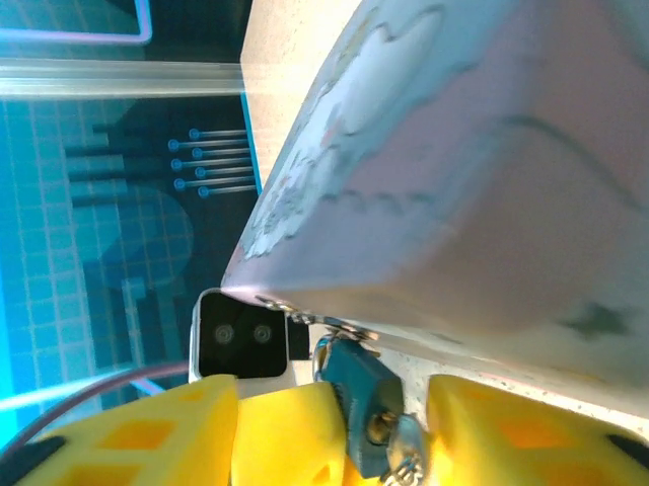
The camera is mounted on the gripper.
<question>how do i move the hand so it points straight at the key, left/right and up/down</question>
<answer>right: 1.6 cm, down: 0.3 cm</answer>
<question>How far laterally do the gripper fingers have to travel to be aligned with the tiny padlock?</question>
<answer>right: 0.6 cm</answer>
<question>What's the camera's distance to the tiny padlock?
A: 9.0 cm
B: 18.2 cm</question>
<answer>A</answer>
